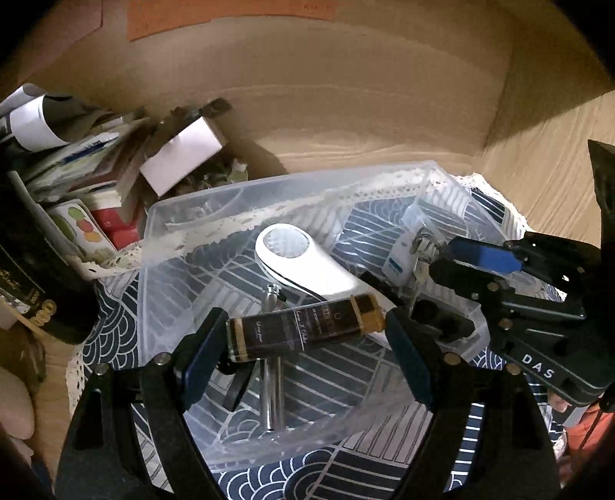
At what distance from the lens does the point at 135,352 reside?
131 millimetres

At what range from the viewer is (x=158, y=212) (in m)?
0.138

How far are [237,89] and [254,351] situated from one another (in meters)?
0.231

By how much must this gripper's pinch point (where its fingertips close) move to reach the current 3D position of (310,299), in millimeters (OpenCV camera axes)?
(3, 5, 49)

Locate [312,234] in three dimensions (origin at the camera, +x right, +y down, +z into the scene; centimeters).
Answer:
(0.4, -1.2, 22.4)

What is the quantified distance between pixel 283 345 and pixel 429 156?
1.157 ft

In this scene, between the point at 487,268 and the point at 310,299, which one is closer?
the point at 487,268

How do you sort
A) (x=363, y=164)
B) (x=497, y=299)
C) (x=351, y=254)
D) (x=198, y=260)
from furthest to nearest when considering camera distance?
1. (x=363, y=164)
2. (x=351, y=254)
3. (x=198, y=260)
4. (x=497, y=299)

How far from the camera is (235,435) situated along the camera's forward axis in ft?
0.359

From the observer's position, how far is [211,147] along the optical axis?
16.6cm

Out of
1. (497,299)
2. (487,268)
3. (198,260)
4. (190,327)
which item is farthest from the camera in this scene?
(198,260)

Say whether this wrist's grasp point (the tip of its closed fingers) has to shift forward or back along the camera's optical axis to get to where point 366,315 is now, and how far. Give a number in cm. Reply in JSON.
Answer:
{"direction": "back", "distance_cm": 1.8}

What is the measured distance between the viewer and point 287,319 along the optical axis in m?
0.108

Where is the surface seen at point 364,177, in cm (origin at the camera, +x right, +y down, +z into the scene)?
(5.0, -6.2, 19.6)

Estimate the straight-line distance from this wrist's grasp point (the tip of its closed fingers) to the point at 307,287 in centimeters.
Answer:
3.0

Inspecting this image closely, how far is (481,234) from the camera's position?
0.164 m

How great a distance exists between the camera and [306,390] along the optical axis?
13.6 centimetres

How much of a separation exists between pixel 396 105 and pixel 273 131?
0.518 feet

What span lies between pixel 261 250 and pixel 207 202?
53mm

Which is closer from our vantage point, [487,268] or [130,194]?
[487,268]

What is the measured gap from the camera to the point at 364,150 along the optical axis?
0.288 m

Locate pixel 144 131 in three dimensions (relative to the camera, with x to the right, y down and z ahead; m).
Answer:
(-0.144, -0.103, 0.152)

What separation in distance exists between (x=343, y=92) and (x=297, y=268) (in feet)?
0.665

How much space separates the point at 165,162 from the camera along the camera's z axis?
6.23 inches

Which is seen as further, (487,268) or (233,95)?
(233,95)

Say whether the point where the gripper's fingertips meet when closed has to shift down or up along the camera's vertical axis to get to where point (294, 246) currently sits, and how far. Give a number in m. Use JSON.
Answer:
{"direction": "up", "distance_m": 0.036}

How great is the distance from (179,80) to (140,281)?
19.6 centimetres
